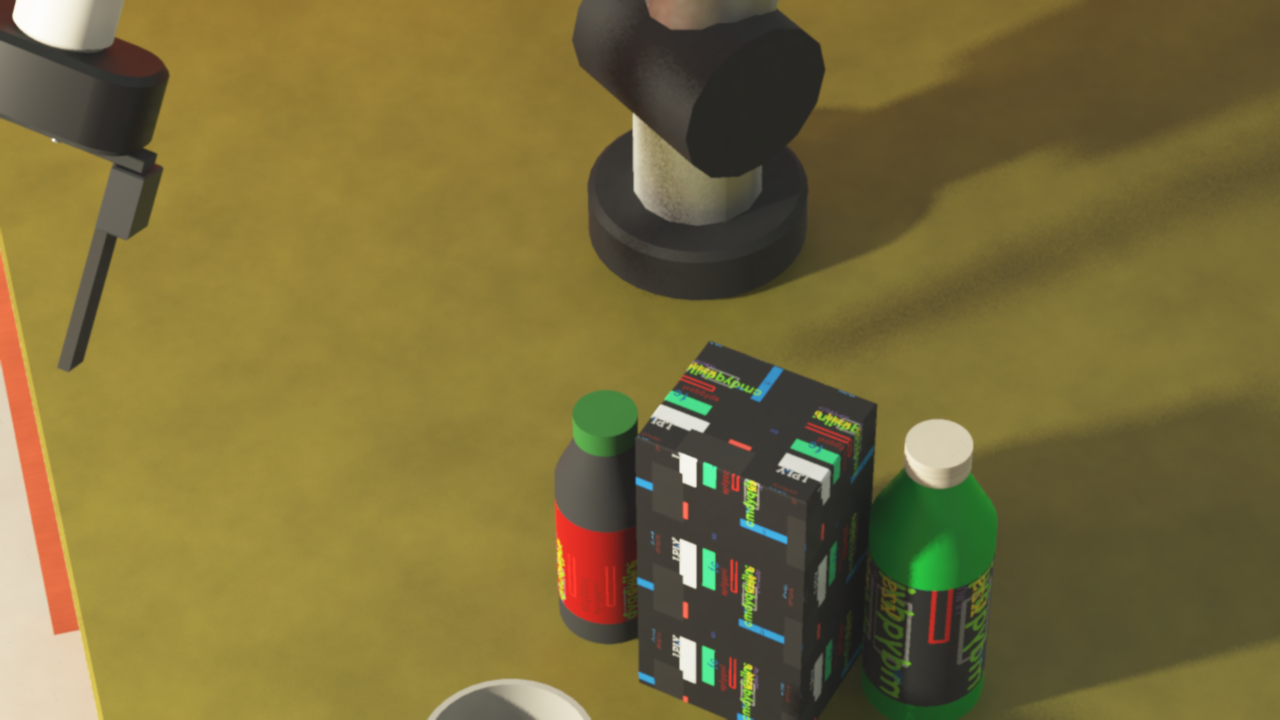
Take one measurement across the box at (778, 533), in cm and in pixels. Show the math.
True size ~ 10.8 cm
Edge pixels: (637, 525), (867, 538)
Size in pixels = sqrt((867 - 637)**2 + (538 - 525)**2) = 230 px
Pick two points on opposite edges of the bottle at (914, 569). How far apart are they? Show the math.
True size ~ 5.6 cm
Edge pixels: (867, 566), (992, 574)
Size in pixels = sqrt((992 - 867)**2 + (574 - 566)**2) = 125 px
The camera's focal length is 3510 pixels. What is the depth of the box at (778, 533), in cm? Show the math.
Distance = focal length * true size / size in pixels = 3510 * 10.8 / 230 = 164.8 cm
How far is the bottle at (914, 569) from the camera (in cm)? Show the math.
Distance = focal length * true size / size in pixels = 3510 * 5.6 / 125 = 157.2 cm
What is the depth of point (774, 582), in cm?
156.5
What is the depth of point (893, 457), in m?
1.770
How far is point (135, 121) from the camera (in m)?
1.536
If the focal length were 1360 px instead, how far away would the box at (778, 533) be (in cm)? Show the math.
Distance = focal length * true size / size in pixels = 1360 * 10.8 / 230 = 63.9 cm
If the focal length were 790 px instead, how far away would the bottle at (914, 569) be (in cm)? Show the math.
Distance = focal length * true size / size in pixels = 790 * 5.6 / 125 = 35.4 cm
